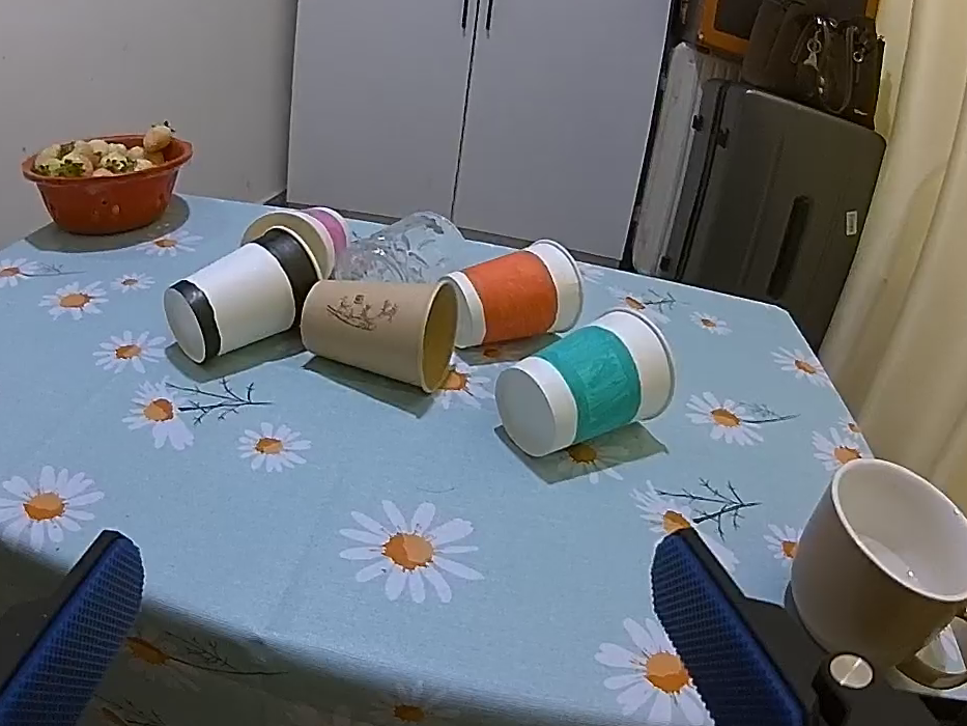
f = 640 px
Q1. In a left-right flipped copy of this picture, which side would the beige mug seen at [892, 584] be on relative to the teal-sleeved cup seen at [609, 373], right or left?
A1. left

Q2. Sweeping a vertical line from the image's left edge toward its right, would it reach the teal-sleeved cup seen at [609, 373] before the brown paper cup seen at [397, 332]?
A2. no

Q3. Would a gripper starting at the right edge of the image have less or more risk of hitting the beige mug than one at the left edge?
A3. more

